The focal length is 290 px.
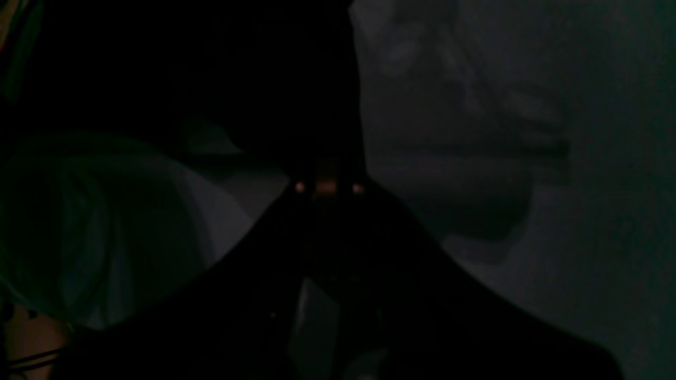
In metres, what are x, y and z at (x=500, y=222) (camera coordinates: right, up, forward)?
(0.091, -0.018, 0.162)

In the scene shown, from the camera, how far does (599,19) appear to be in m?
0.159

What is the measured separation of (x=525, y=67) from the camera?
16.8cm

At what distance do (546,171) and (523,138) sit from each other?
22 millimetres

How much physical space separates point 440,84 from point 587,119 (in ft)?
0.266

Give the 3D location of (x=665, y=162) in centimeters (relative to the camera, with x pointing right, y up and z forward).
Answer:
(16.5, 1.4, 14.3)

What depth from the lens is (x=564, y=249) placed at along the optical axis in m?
0.151

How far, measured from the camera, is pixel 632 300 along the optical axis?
140mm

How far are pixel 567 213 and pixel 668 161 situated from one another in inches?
2.07

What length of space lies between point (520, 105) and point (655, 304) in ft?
0.390

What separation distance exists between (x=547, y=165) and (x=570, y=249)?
0.151 feet

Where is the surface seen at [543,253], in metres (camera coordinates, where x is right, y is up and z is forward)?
(0.109, -0.034, 0.154)

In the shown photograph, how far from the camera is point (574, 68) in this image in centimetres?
16.0

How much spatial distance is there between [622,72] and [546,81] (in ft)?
0.119

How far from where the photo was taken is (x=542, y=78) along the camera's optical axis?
16.5 cm

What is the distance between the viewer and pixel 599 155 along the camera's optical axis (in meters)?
0.152

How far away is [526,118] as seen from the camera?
0.165 m

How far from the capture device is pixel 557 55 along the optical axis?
0.537 ft
